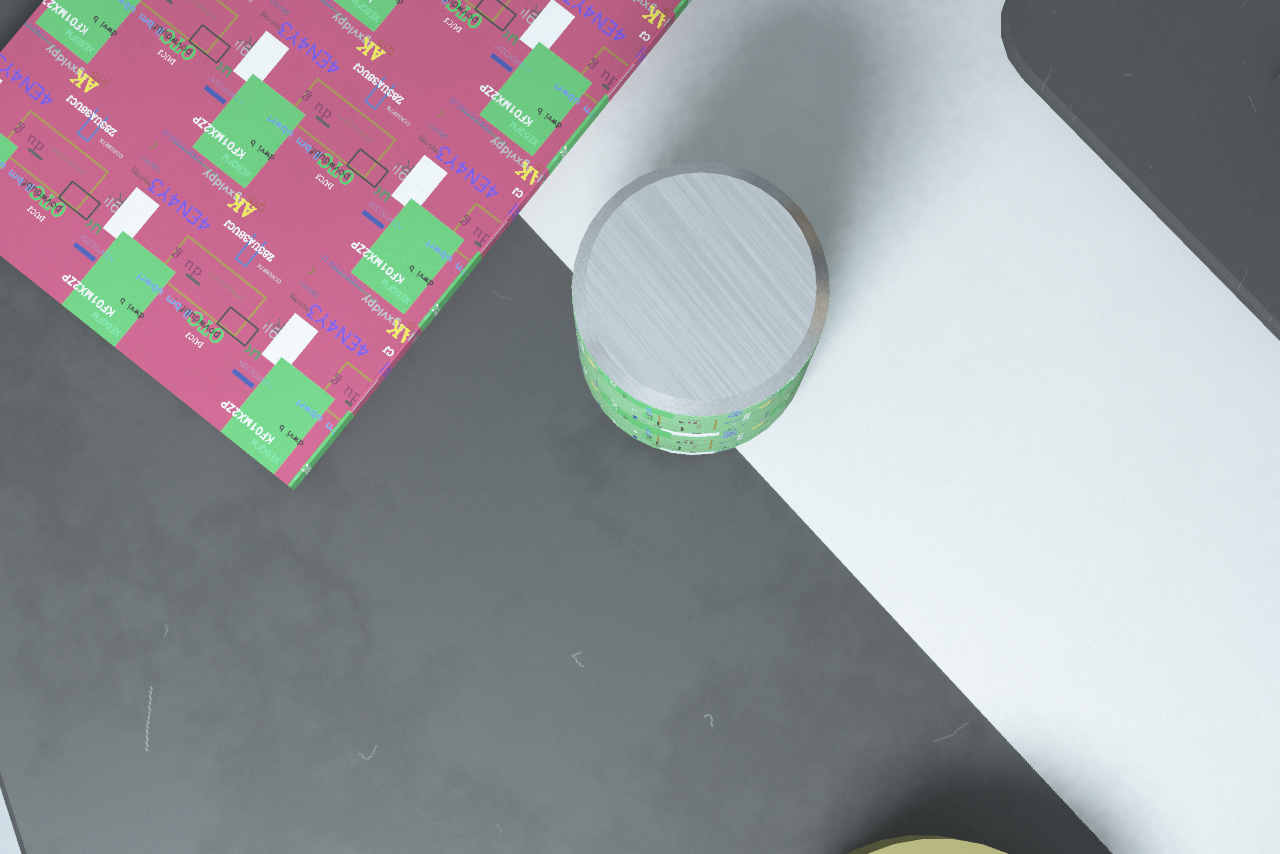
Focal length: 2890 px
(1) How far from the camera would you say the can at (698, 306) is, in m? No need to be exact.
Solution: 0.82
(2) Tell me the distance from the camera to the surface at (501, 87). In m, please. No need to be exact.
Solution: 0.93
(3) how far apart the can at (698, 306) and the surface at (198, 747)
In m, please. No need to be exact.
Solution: 0.23
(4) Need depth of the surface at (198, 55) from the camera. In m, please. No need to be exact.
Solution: 0.93
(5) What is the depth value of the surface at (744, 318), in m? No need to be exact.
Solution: 0.82
